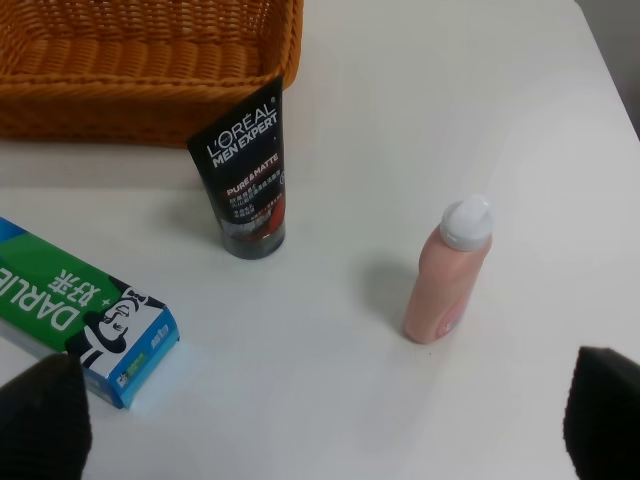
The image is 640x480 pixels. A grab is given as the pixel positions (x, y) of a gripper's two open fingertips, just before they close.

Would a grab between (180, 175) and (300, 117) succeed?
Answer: Yes

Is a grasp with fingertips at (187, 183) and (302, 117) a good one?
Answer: Yes

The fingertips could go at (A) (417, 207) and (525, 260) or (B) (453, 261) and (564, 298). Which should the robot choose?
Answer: A

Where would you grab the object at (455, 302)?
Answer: [[416, 225], [488, 279]]

